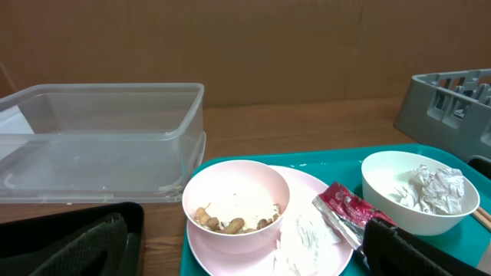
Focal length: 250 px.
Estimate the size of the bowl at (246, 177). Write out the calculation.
Physical span ≈ 11.6 cm
Opposite edges: (183, 207), (286, 207)
Span in pixels = 286 - 183 = 103 px
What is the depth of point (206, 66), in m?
0.566
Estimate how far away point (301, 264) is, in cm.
24.6
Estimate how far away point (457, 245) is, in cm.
27.1
